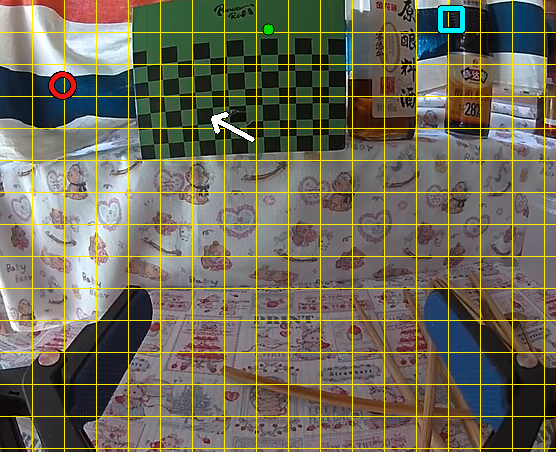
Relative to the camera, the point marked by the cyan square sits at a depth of 0.279 meters.
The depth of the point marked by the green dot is 0.212 meters.
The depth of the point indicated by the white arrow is 0.242 meters.
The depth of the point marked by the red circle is 0.253 meters.
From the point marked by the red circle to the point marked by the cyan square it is 0.440 meters.
